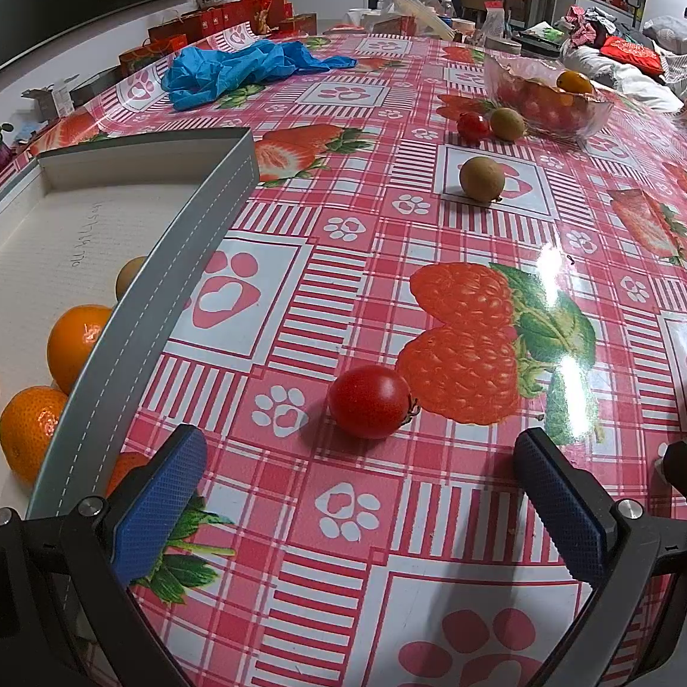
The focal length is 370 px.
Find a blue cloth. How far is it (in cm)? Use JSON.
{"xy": [197, 76], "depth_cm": 30.5}
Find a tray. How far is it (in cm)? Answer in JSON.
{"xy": [48, 248], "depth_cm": 16.7}
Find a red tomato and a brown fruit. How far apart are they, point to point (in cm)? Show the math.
Red tomato: at (370, 401), depth ~ 10.1 cm
Brown fruit: at (482, 175), depth ~ 17.2 cm
Gap in the image plane ~ 11.6 cm
Depth gap = 17.2 - 10.1 = 7.1 cm
Straight-line distance = sqrt(gap in the image plane**2 + depth gap**2) = sqrt(11.6**2 + 7.1**2) = 13.6 cm
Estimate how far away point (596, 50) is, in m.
1.419
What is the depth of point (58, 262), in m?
0.159
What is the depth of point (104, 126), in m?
0.265
